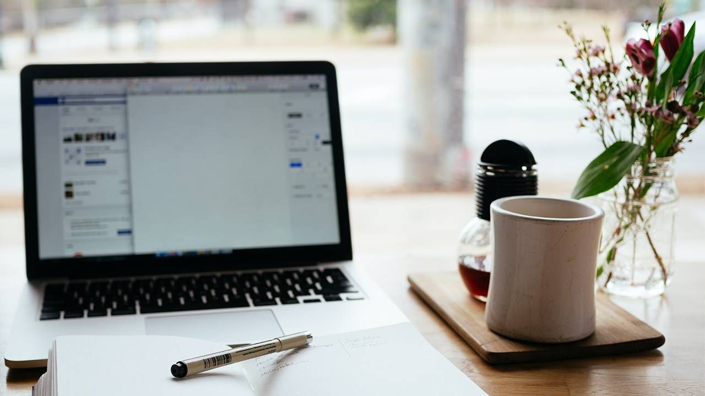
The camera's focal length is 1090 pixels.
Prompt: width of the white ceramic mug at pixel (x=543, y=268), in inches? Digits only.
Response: 3.1

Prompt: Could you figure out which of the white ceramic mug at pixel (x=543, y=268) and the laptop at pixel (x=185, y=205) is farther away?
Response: laptop

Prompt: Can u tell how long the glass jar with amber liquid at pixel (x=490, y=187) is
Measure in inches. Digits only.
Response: 5.2

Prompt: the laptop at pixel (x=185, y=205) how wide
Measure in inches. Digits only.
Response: 12.0

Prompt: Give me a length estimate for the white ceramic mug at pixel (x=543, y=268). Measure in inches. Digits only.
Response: 4.5

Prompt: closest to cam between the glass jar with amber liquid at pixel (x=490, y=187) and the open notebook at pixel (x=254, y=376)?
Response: open notebook

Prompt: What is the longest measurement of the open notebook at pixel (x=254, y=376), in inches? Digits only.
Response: 12.2

